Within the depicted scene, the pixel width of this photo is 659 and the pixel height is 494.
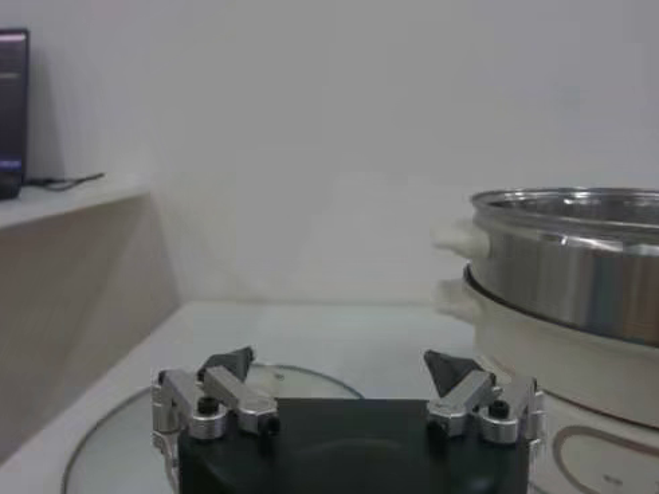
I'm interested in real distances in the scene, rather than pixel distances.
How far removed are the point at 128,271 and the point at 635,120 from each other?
0.868 metres

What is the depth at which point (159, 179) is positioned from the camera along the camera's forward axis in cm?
75.6

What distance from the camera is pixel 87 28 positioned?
717 mm

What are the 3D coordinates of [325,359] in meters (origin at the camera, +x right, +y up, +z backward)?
(-0.005, -0.147, -0.581)

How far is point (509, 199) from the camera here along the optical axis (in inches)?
19.12

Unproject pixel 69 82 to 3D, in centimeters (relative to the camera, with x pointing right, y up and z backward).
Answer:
(-44.1, 27.8, -73.7)

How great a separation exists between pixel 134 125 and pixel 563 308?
0.702 m

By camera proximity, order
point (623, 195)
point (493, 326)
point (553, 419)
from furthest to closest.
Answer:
point (623, 195), point (493, 326), point (553, 419)

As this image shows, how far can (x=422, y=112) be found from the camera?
2.276ft

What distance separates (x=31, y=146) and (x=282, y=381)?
624 millimetres

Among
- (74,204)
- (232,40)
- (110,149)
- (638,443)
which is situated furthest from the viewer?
(110,149)

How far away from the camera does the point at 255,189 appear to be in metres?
0.745

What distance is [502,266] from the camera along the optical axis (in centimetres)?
35.2

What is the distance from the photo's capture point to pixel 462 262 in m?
0.738

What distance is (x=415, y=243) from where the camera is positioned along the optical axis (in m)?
0.739

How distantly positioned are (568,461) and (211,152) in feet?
2.106

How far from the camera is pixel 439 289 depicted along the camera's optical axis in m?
0.441

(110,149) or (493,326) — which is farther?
(110,149)

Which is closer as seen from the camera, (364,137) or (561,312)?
(561,312)

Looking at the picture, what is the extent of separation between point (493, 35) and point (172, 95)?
0.513 metres

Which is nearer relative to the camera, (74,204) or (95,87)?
(74,204)

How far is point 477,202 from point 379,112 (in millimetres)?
345

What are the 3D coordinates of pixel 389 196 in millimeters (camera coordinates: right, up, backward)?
(99, 82, -726)
